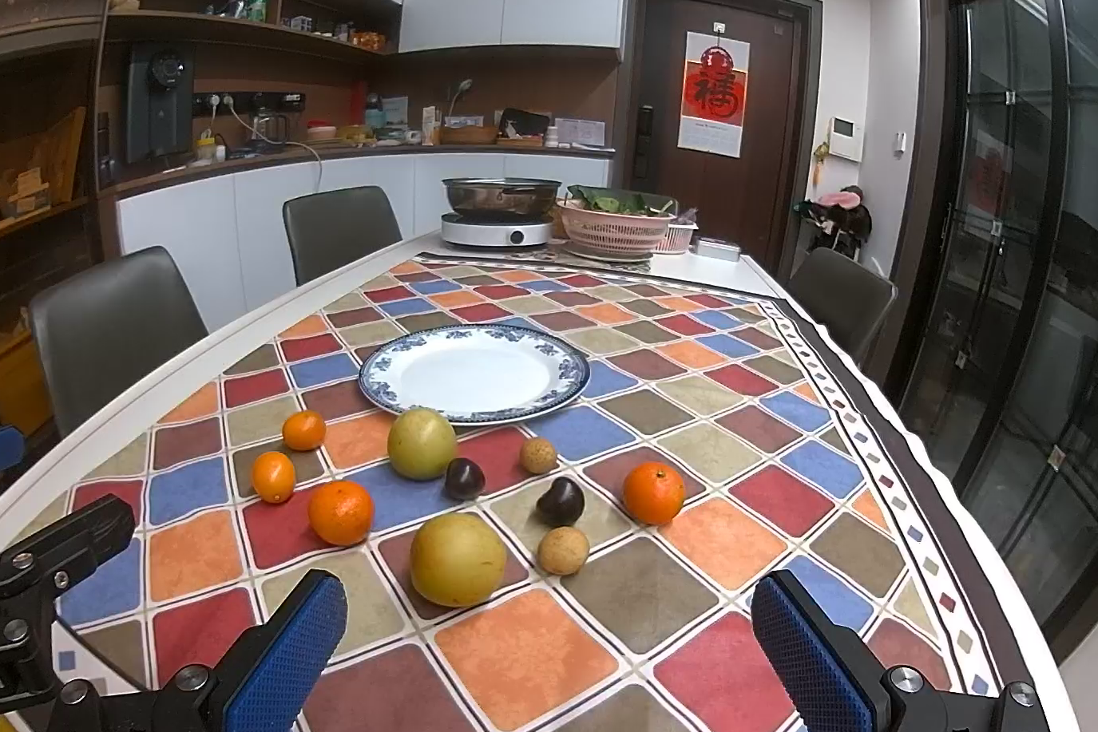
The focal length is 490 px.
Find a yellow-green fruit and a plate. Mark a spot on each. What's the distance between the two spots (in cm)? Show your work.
Yellow-green fruit: at (455, 552), depth ≈ 22.4 cm
Plate: at (473, 372), depth ≈ 47.4 cm
Gap in the image plane ≈ 11.6 cm
Depth gap = 47.4 - 22.4 = 25.0 cm
Straight-line distance = sqrt(gap in the image plane^2 + depth gap^2) = sqrt(11.6^2 + 25.0^2) = 27.6 cm
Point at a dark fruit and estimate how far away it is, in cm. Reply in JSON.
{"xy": [562, 505], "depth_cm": 29.1}
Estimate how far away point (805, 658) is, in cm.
7.9
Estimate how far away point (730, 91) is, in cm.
195.4
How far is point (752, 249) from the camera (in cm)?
234.9
